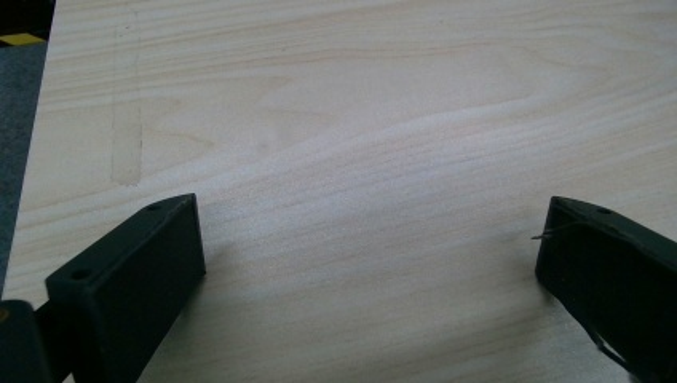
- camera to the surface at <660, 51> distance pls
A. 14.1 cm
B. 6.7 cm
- A. 14.1 cm
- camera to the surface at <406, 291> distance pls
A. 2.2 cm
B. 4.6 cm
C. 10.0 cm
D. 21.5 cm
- C. 10.0 cm
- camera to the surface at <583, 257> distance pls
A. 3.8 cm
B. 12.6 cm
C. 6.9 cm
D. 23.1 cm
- C. 6.9 cm
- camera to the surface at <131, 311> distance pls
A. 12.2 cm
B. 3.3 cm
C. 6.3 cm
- C. 6.3 cm
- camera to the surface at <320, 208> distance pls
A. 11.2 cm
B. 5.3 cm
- A. 11.2 cm
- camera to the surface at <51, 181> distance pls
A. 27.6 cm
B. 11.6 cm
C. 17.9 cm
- B. 11.6 cm
